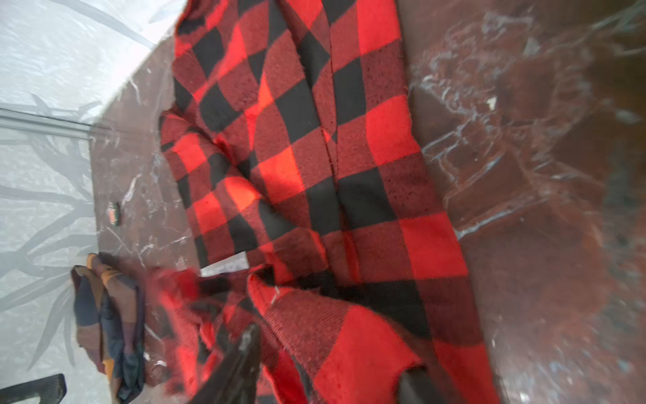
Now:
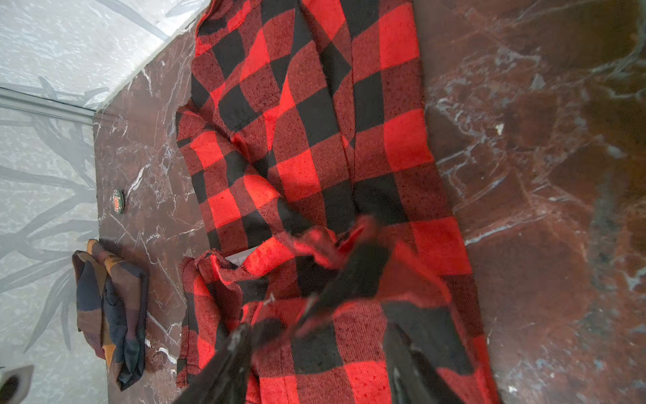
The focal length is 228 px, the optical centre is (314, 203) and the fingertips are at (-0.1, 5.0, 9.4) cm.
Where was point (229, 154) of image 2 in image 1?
[212, 156]
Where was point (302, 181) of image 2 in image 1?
[285, 181]
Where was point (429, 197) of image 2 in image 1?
[417, 191]
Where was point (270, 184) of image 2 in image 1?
[251, 186]
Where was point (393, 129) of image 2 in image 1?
[376, 118]
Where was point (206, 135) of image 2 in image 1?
[188, 138]
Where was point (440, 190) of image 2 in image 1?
[429, 182]
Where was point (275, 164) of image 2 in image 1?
[257, 164]
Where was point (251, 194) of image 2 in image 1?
[234, 197]
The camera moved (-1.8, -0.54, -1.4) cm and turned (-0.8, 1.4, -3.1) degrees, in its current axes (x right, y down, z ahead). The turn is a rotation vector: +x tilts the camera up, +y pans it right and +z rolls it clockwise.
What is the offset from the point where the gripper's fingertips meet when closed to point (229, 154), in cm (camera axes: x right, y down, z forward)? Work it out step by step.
Match in image 1: (212, 156)
Lens distortion: small
With the camera's turn undone = (212, 156) rotated by (0.8, -1.4, 3.1) degrees = (208, 146)
Disparity in x = 208 - 229 = -21 px
Pixels from centre = 208 - 314 = -106 px
Depth = (focal length * move right - pixels from centre * move ahead) / disparity = (228 * (-1.8) - (-106) * (-1.4)) / (-21) = (-410.4 - 148.4) / (-21) = -558.8 / (-21) = 26.6 cm
Right of the camera ~ -9.9 cm
Down from the camera ~ -5.4 cm
Offset = (right, down, depth) - fingertips = (-9.9, -5.4, 26.6) - (-0.1, 5.0, 9.4) = (-9.8, -10.4, 17.2) cm
Would closing now pinch that exact spot? no
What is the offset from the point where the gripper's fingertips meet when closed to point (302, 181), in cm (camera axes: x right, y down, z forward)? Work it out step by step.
Match in image 1: (285, 181)
Lens distortion: small
With the camera's turn undone = (285, 181) rotated by (0.8, -1.4, 3.1) degrees = (281, 176)
Disparity in x = 281 - 302 = -21 px
Pixels from centre = 281 - 314 = -33 px
Depth = (focal length * move right - pixels from centre * move ahead) / disparity = (228 * (-1.8) - (-33) * (-1.4)) / (-21) = (-410.4 - 46.2) / (-21) = -456.6 / (-21) = 21.7 cm
Right of the camera = (x - centre x) * depth / focal length = (302 - 314) * 21.7 / 228 = -1.1 cm
Down from the camera = (y - centre y) * depth / focal length = (181 - 203) * 21.7 / 228 = -2.1 cm
Offset = (right, down, depth) - fingertips = (-1.1, -2.1, 21.7) - (-0.1, 5.0, 9.4) = (-1.0, -7.1, 12.3) cm
Would closing now pinch that exact spot? no
